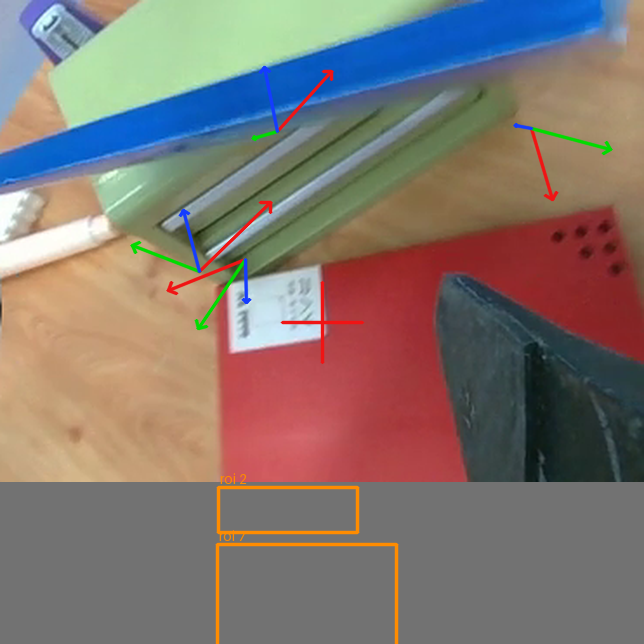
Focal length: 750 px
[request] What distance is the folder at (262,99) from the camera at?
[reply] 6.5 inches
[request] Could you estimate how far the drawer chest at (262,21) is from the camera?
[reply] 19.1 inches
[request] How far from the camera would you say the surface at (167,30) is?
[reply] 20.0 inches
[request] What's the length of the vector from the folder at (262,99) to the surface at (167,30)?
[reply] 14.7 inches
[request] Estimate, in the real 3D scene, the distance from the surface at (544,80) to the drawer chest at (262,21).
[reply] 9.6 inches
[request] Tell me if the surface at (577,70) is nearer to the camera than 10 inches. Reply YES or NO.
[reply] NO
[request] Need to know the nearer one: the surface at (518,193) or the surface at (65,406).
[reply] the surface at (518,193)
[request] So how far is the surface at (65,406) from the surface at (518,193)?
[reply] 17.3 inches
